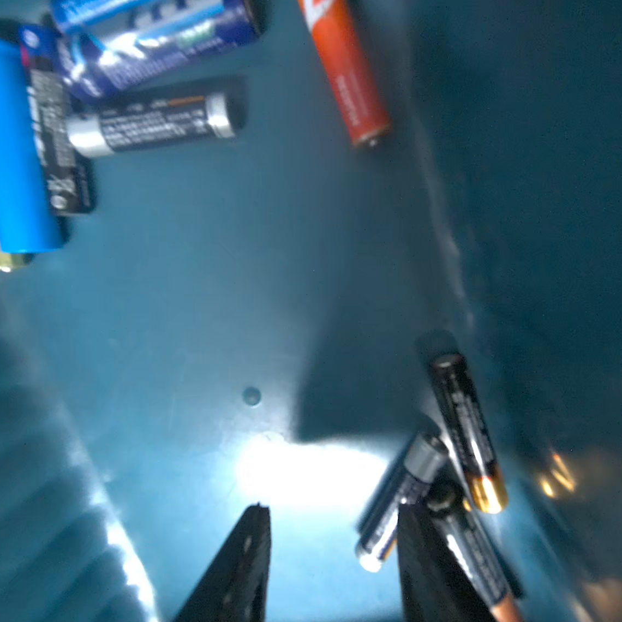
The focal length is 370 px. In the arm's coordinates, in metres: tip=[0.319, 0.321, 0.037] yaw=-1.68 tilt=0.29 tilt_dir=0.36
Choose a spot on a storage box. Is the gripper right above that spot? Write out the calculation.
Storage box: pixel (178, 338)
Spot straight below the gripper: (339, 478)
Gap right in the picture ≈ -0.050 m
Gap up in the picture ≈ 0.041 m
Picture right, in the arm's axes = (cos(yaw), sin(yaw)) = (cos(-1.68), sin(-1.68)) = (-0.109, -0.994)
Picture up, in the arm's axes = (-sin(yaw), cos(yaw)) = (0.994, -0.109)
Move = gap right · picture right + gap up · picture up = -0.050 · (-0.109, -0.994) + 0.041 · (0.994, -0.109) = (0.046, 0.045) m
New position = tip + move = (0.319, 0.321) + (0.046, 0.045) = (0.365, 0.366) m
Distance to move = √(0.046² + 0.045²) = 0.064 m
Lined up (within 0.02 m)? 0.064 ≥ 0.02, so no
